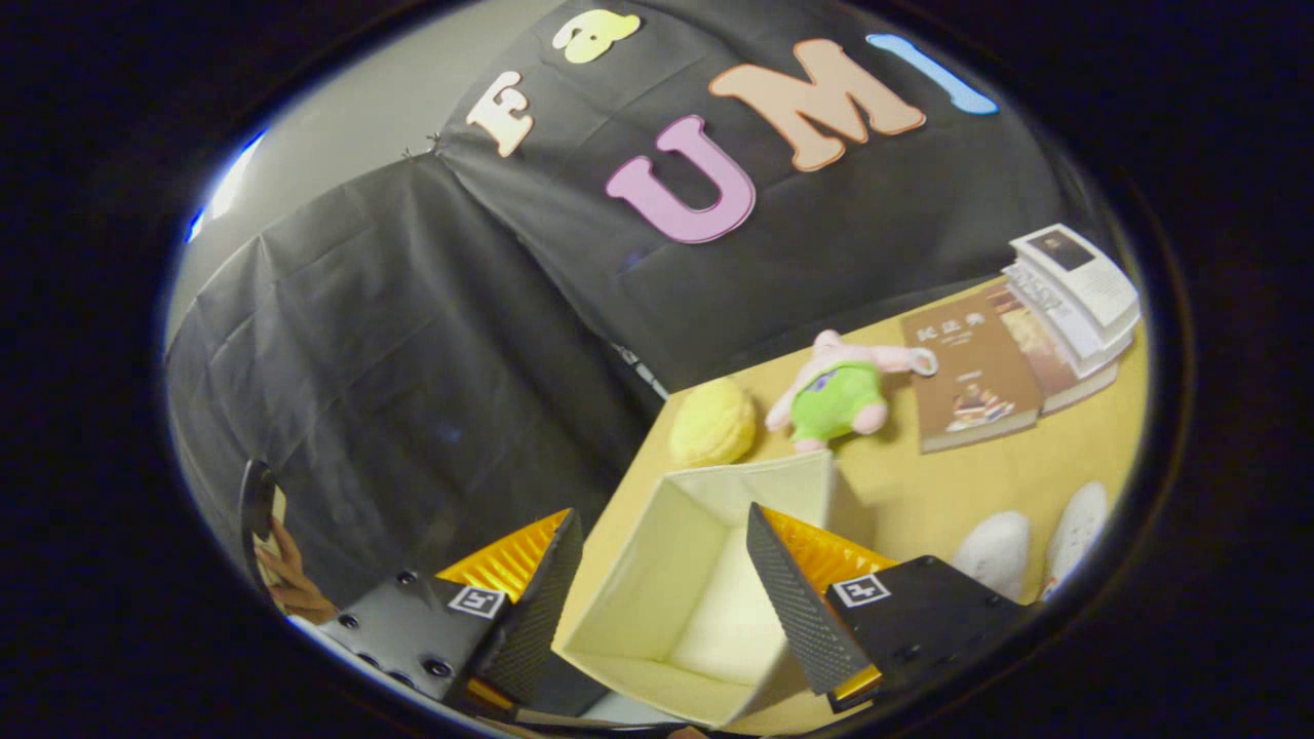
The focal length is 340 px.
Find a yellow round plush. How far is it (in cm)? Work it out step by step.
Pixel: (713, 427)
Edges: (673, 427), (756, 416)
Size in pixels = √((756 − 673)² + (427 − 416)²) = 84 px
Physical size ≈ 14.0 cm
Depth = focal length × physical size ÷ size in pixels = 340 × 14.0 ÷ 84 = 56.7 cm
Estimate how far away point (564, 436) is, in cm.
81.5
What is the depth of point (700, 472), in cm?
31.9
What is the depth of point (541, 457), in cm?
75.5
